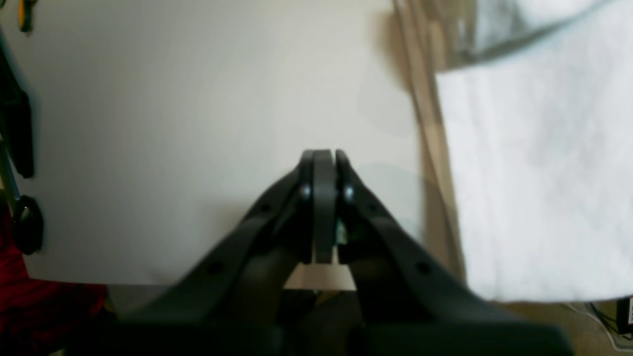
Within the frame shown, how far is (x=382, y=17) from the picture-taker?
12.8cm

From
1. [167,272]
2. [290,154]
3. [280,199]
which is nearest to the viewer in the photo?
[280,199]

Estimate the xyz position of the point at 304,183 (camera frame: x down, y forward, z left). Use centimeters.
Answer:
(0.1, 9.7, 0.6)

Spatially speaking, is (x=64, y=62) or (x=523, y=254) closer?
(x=523, y=254)

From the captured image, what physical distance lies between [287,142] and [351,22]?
77mm

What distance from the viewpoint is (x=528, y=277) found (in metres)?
0.116

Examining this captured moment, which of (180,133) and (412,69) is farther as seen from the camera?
(180,133)

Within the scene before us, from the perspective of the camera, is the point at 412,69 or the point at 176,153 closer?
the point at 412,69

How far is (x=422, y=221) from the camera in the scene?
13.6cm

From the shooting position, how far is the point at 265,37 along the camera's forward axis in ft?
0.553

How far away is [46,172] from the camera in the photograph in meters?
0.320

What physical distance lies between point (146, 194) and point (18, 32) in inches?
12.64

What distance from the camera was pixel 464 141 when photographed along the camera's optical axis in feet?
0.390

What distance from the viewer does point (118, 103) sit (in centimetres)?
26.2

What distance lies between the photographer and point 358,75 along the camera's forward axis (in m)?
0.140

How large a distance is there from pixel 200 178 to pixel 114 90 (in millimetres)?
137

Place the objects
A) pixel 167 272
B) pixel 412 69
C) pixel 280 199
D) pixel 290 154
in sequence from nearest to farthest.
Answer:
pixel 280 199
pixel 412 69
pixel 290 154
pixel 167 272

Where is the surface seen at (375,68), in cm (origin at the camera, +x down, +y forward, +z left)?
(-5.6, 13.5, -2.7)

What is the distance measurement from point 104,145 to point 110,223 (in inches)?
3.22

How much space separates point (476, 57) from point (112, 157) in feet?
1.060

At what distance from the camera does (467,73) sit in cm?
11.4

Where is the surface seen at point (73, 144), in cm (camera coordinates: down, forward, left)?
(-4.1, 29.7, 27.8)

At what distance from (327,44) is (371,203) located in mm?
100
